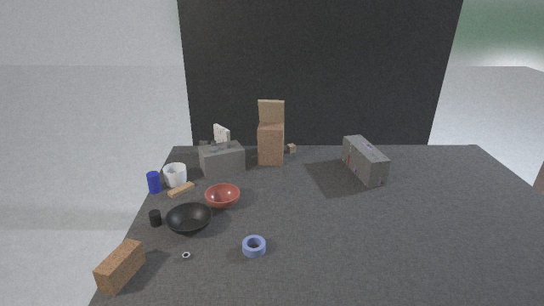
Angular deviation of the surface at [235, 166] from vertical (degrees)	0
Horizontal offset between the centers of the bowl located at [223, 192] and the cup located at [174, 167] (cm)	18.1
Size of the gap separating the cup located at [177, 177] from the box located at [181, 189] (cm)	0.9
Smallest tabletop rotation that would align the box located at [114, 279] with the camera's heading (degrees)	18
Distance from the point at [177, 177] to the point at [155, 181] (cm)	5.9
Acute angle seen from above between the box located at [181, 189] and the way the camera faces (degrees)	40
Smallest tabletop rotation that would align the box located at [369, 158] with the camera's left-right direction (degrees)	76
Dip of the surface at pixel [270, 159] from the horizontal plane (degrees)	90
